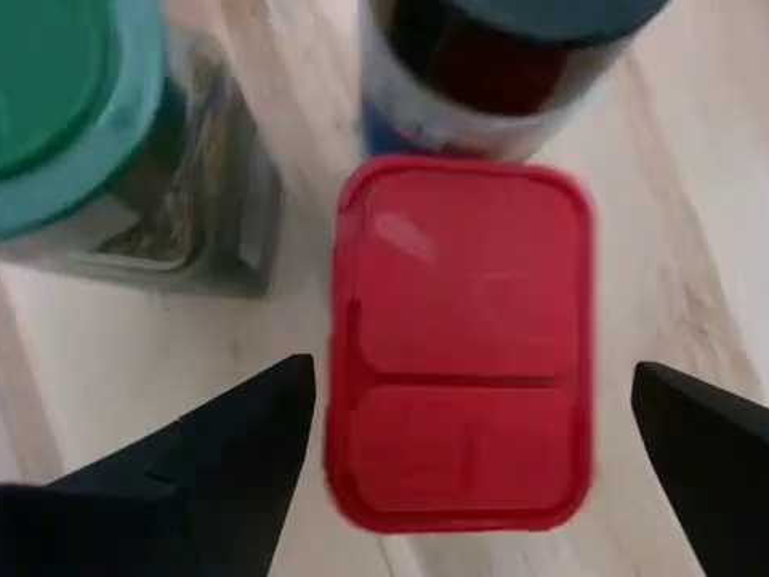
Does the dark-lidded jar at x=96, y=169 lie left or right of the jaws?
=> Left.
